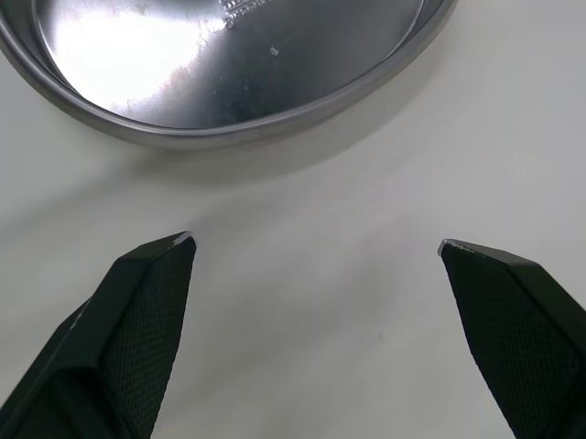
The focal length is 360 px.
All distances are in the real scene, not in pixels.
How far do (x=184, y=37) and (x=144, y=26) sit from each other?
0.60 inches

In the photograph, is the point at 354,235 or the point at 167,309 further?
the point at 354,235

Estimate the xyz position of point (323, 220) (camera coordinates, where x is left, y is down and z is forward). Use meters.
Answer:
(-0.012, 0.000, 0.142)

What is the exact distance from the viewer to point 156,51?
0.446 feet

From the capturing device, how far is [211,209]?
13.4cm

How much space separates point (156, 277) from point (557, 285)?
0.261 ft

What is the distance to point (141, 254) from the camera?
75 millimetres

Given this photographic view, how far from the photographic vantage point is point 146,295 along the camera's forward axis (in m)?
0.07

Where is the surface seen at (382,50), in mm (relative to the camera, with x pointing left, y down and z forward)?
(-39, -75, 156)

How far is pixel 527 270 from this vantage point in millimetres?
72

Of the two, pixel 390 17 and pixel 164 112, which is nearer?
pixel 164 112

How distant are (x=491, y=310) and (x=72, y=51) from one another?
159 millimetres

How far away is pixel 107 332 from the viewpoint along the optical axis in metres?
0.06

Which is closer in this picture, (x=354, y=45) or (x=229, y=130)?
(x=229, y=130)

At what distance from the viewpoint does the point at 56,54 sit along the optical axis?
0.13 metres

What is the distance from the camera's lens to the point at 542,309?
0.06 meters

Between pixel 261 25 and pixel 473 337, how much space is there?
13.8cm

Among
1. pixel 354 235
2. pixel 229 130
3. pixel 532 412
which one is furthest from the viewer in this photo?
pixel 354 235

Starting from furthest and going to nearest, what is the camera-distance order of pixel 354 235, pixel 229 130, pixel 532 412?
pixel 354 235, pixel 229 130, pixel 532 412

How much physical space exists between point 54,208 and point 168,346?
8.2cm

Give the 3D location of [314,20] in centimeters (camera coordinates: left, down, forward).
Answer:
(-0.9, -8.6, 15.1)

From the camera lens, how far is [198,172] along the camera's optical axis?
0.444 feet

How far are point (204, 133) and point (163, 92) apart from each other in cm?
3.6
